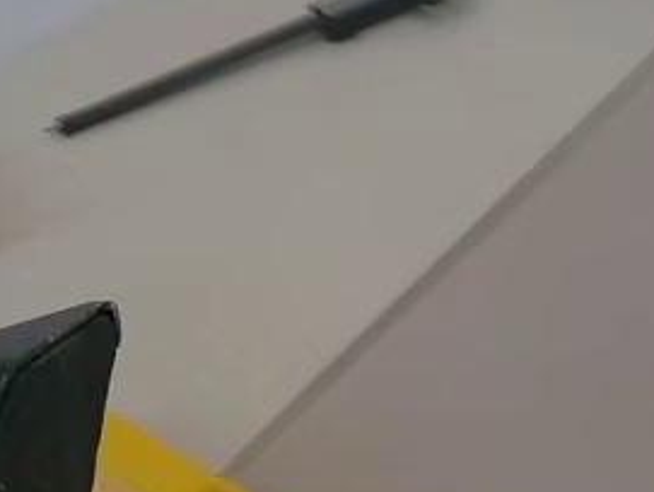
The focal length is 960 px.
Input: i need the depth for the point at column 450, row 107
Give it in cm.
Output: ~41.9 centimeters
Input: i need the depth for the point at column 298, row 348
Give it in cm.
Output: ~31.2 centimeters
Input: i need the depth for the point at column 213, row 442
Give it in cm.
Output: ~28.6 centimeters
